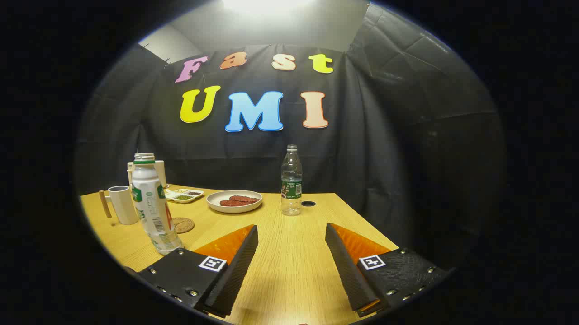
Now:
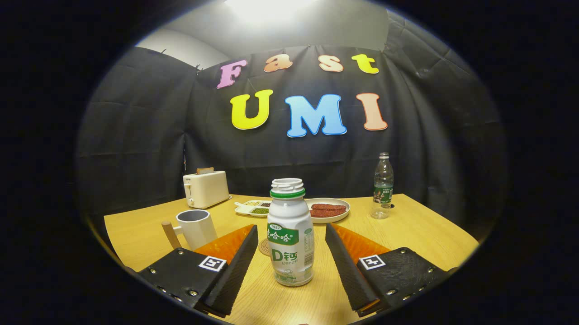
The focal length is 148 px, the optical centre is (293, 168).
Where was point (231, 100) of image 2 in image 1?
[184, 94]
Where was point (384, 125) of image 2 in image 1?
[324, 123]
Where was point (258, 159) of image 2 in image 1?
[196, 152]
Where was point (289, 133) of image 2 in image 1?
[227, 128]
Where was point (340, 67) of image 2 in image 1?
[292, 66]
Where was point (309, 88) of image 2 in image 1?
[255, 85]
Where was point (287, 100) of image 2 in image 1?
[230, 96]
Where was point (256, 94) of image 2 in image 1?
[205, 89]
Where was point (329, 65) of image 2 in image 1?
[282, 63]
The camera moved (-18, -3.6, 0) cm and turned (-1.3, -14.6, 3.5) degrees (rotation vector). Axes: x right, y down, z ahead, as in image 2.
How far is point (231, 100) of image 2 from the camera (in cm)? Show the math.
Match in image 1: (184, 94)
Lens distortion: too large to triangulate
Depth ~ 95.2 cm
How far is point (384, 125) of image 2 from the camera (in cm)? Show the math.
Match in image 1: (324, 123)
Lens distortion: too large to triangulate
Depth ~ 72.6 cm
